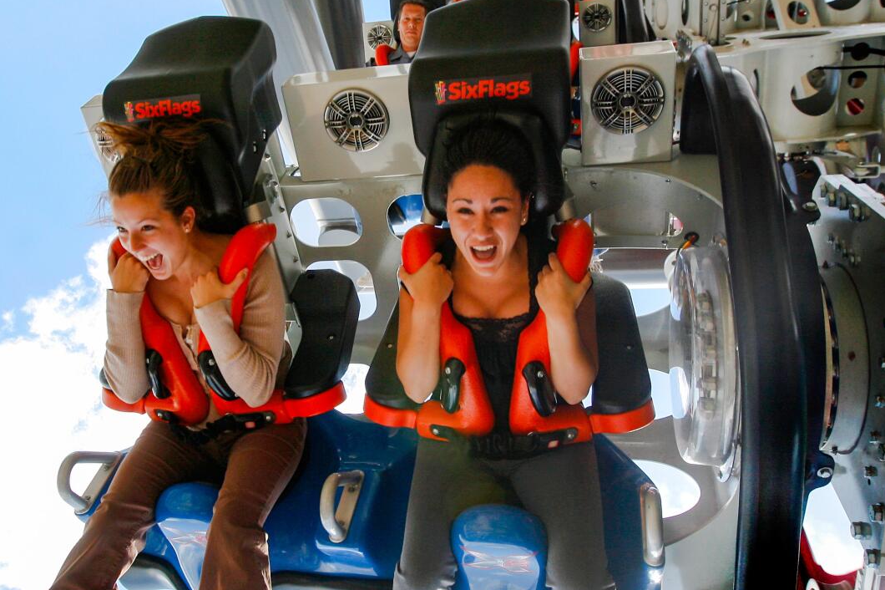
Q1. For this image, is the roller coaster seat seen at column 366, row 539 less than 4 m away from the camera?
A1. yes

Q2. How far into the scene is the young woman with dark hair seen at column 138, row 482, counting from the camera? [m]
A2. 2.0 m or so.

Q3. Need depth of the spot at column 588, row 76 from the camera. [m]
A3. 2.1 m, roughly.

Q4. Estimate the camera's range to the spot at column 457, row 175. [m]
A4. 1.8 m.

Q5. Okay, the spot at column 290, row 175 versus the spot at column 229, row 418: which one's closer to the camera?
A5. The spot at column 229, row 418 is the nearer one.

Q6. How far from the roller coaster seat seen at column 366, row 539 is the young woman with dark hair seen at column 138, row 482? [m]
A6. About 0.5 m apart.

